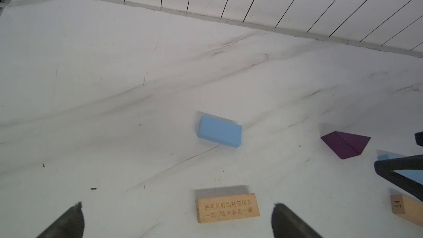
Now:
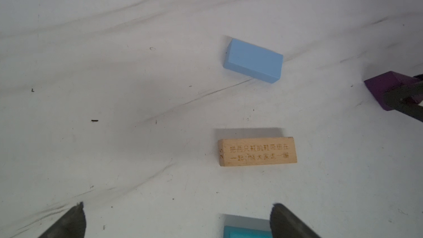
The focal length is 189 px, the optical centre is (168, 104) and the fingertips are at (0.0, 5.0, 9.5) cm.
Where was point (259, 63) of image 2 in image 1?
[224, 133]
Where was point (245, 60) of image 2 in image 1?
[212, 131]
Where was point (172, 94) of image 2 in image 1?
[157, 162]
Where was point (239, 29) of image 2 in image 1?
[208, 105]
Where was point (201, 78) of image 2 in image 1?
[180, 147]
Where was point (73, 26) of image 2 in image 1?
[79, 111]
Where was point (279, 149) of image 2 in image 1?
[244, 204]
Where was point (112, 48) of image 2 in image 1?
[109, 126]
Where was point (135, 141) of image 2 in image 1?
[126, 205]
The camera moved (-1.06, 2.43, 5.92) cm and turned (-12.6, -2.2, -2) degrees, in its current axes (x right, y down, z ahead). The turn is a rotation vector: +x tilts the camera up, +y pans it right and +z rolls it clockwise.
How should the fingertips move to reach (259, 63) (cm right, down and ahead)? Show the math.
Same point in image 1: (224, 133)
Lens distortion: small, but non-square pixels can throw off triangulation
Depth by eye ~ 20.4 cm
Right of the camera ~ 9.8 cm
Down from the camera ~ -4.1 cm
From the fingertips = (right, down, depth) - fingertips = (9.8, -4.1, 20.4) - (0.0, 5.0, 9.5) = (9.8, -9.1, 10.9) cm
Between the fingers? no
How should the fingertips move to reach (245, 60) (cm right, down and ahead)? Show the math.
Same point in image 1: (212, 131)
Lens distortion: small, but non-square pixels can throw off triangulation
Depth by eye ~ 20.3 cm
Right of the camera ~ 8.2 cm
Down from the camera ~ -4.5 cm
From the fingertips = (right, down, depth) - fingertips = (8.2, -4.5, 20.3) - (0.0, 5.0, 9.5) = (8.2, -9.5, 10.8) cm
Between the fingers? no
